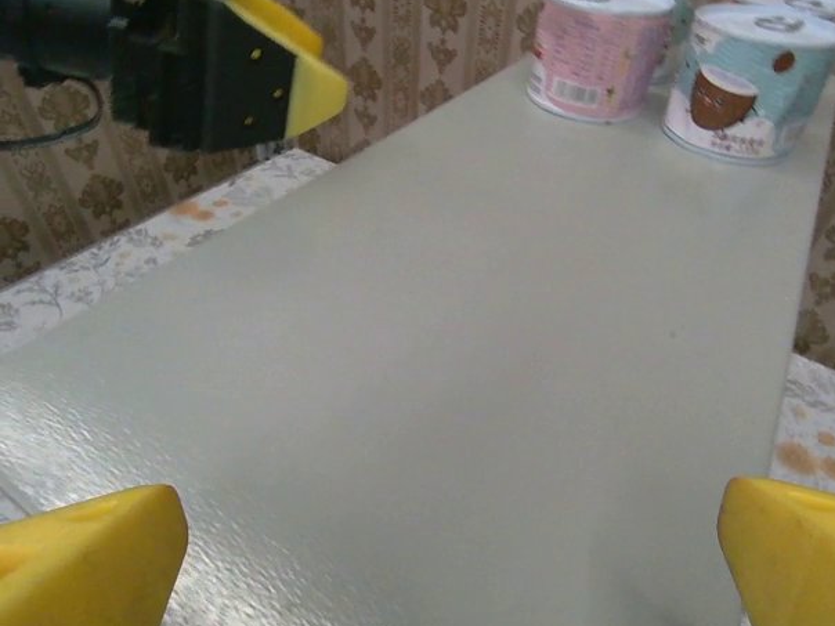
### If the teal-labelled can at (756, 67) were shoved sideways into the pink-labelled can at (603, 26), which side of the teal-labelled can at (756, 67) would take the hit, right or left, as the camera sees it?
Left.

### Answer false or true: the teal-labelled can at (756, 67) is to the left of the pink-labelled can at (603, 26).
False.

